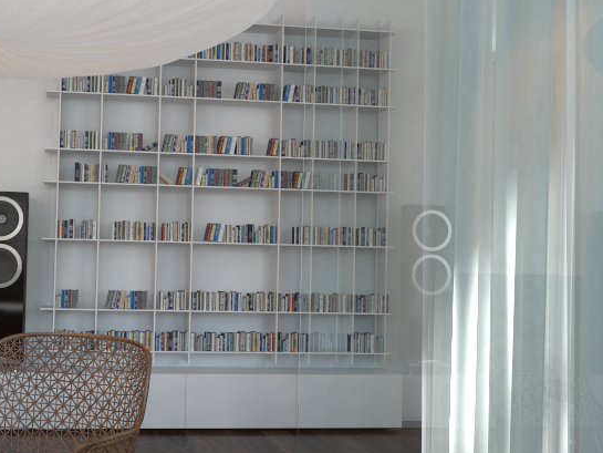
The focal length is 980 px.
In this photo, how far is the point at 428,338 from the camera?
2.45m

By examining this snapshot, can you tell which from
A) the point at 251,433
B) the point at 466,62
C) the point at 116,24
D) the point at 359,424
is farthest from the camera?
the point at 251,433

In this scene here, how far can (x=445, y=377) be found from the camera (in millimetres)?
2343

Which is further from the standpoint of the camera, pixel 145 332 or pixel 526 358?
pixel 145 332

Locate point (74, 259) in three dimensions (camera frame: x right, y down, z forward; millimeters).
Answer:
(-1344, 197, 5712)

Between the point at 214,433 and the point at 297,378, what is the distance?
1.88 ft

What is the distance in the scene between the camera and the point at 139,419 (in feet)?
10.5

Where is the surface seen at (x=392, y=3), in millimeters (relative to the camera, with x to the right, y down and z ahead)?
(254, -628, 2792)

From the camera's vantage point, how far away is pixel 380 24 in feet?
9.50

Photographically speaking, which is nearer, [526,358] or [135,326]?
[526,358]

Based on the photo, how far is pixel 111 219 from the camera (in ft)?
18.9

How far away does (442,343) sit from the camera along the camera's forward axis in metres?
2.37

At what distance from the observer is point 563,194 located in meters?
1.83

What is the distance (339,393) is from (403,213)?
812 millimetres

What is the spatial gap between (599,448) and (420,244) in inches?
36.0

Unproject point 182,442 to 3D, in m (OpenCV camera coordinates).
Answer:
(-0.64, 1.15, 5.20)

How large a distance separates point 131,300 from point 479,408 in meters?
3.69

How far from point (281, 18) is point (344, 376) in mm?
3203

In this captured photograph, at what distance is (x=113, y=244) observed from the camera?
5.77m

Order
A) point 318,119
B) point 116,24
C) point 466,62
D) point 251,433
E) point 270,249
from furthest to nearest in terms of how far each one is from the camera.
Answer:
point 270,249 → point 251,433 → point 318,119 → point 466,62 → point 116,24

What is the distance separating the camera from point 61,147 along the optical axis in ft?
18.0

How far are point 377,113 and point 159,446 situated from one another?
2.79 meters
